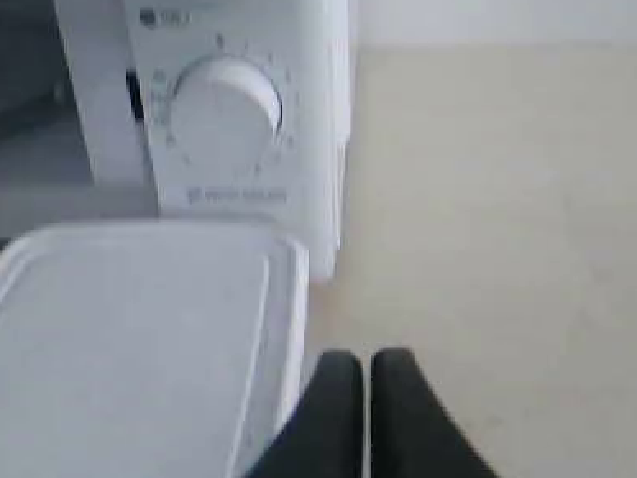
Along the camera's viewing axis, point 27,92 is 46.6 centimeters out.
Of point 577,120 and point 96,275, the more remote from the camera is point 577,120.
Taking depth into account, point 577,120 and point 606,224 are 12.4 centimeters apart.
